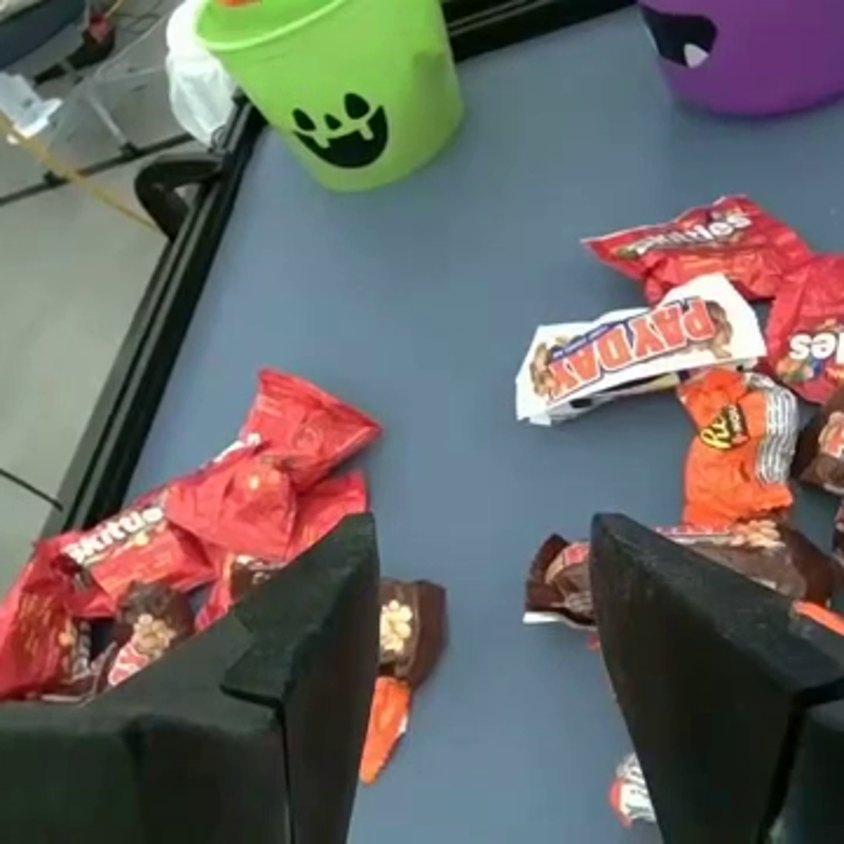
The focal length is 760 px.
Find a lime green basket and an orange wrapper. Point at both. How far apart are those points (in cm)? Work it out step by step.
Lime green basket: pixel (336, 62), depth ~ 40.1 cm
Orange wrapper: pixel (744, 409), depth ~ 26.7 cm
Difference across the image ~ 24.5 cm
Depth difference = 40.1 - 26.7 = 13.4 cm
Straight-line distance = sqrt(difference across the image**2 + depth difference**2) = sqrt(24.5**2 + 13.4**2) = 27.9 cm
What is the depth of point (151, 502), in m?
0.374
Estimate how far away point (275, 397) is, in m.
0.374
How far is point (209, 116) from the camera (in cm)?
154.6
